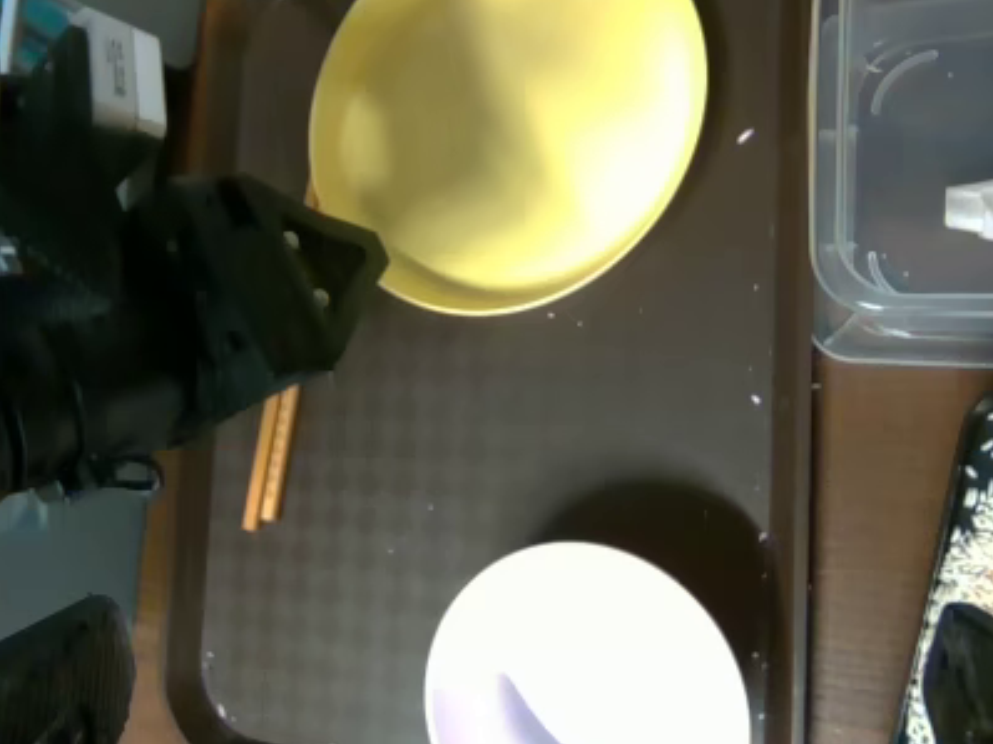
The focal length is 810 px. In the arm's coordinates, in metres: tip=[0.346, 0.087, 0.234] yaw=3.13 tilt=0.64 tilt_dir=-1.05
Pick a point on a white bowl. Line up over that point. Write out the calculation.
White bowl: at (588, 720)
Spot straight below the gripper: (737, 534)
Error right in the picture ~ -0.059 m
Error up in the picture ~ -0.076 m
Picture right, in the arm's axes = (cos(yaw), sin(yaw)) = (cos(3.13), sin(3.13)) = (-1.000, 0.012)
Picture up, in the arm's axes = (-sin(yaw), cos(yaw)) = (-0.012, -1.000)
Move = error right * picture right + error up * picture up = -0.059 * (-1.000, 0.012) + (-0.076) * (-0.012, -1.000) = (0.060, 0.075) m
Target = tip + move = (0.346, 0.087) + (0.060, 0.075) = (0.406, 0.162) m
Length of the move = sqrt(0.060**2 + 0.075**2) = 0.096 m
Lined up already (within 0.02 m)? 0.096 >= 0.02, so no
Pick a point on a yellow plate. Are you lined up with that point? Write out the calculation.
Yellow plate: at (511, 90)
Spot straight below the gripper: (737, 534)
Error right in the picture ~ -0.093 m
Error up in the picture ~ 0.195 m
Picture right, in the arm's axes = (cos(yaw), sin(yaw)) = (cos(3.13), sin(3.13)) = (-1.000, 0.012)
Picture up, in the arm's axes = (-sin(yaw), cos(yaw)) = (-0.012, -1.000)
Move = error right * picture right + error up * picture up = -0.093 * (-1.000, 0.012) + 0.195 * (-0.012, -1.000) = (0.091, -0.196) m
Target = tip + move = (0.346, 0.087) + (0.091, -0.196) = (0.437, -0.109) m
Length of the move = sqrt(0.091**2 + (-0.196)**2) = 0.216 m
Lined up (within 0.02 m)? 0.216 >= 0.02, so no
